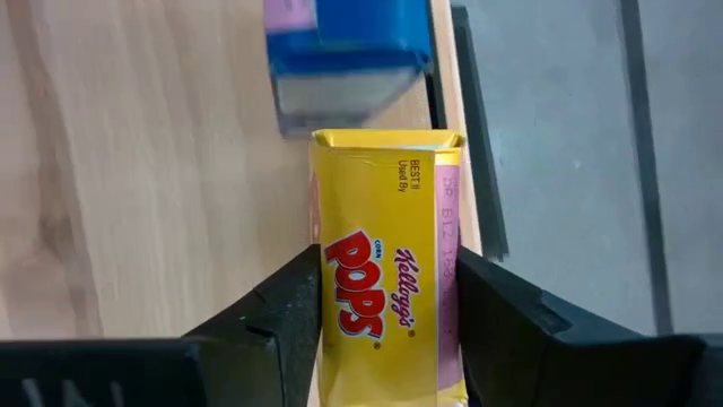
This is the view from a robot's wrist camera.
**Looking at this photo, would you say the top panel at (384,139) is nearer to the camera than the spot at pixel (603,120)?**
yep

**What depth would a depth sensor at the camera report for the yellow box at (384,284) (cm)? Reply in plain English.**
Estimated at 8.5 cm.

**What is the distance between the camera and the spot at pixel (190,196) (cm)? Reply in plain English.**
It's about 19.8 cm away.

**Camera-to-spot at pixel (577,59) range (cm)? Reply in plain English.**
It's roughly 119.9 cm from the lens.

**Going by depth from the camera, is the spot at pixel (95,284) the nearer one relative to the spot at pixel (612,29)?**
yep

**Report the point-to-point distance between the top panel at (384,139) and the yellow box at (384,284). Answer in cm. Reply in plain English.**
roughly 3.4 cm

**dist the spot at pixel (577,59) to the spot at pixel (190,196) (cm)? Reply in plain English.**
approx 136.8 cm

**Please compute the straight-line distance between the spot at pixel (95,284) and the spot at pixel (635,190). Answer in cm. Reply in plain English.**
They're about 152.5 cm apart.

